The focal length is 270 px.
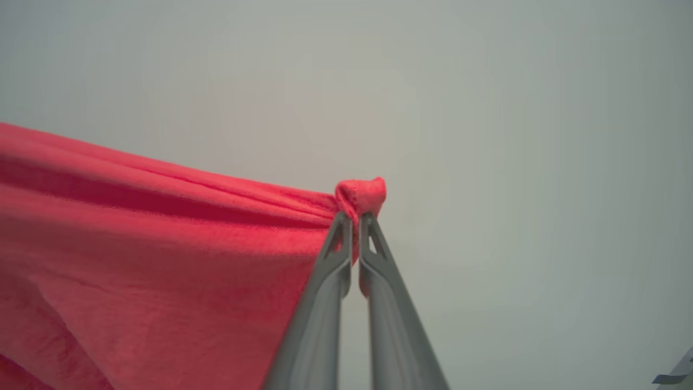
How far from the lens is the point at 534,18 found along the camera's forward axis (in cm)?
30.7

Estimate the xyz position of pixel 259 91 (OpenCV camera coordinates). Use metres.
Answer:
(-0.129, -0.152, 0.394)

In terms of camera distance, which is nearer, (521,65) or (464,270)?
(521,65)

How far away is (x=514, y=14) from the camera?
1.015 feet

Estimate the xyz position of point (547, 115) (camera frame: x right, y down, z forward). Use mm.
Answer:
(262, -102, 339)

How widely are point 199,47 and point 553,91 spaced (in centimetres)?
48.1

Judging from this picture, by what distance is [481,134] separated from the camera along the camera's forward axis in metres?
0.363

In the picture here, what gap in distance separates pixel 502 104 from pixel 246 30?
363 millimetres

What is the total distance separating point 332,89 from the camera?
0.377 metres

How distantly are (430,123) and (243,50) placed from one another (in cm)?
28.2

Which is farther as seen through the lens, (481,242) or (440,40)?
(481,242)

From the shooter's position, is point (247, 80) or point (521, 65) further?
point (247, 80)

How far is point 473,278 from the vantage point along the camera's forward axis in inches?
17.64

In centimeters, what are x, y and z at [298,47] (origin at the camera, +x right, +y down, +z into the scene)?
(-6.5, -20.0, 36.2)

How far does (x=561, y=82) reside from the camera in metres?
0.322

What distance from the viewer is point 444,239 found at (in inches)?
17.71

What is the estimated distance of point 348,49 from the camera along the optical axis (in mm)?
356

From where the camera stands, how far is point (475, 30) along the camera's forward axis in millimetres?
324

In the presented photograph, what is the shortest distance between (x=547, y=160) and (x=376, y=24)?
0.968 ft

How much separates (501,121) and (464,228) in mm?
181

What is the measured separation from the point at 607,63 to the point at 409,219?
1.077 feet
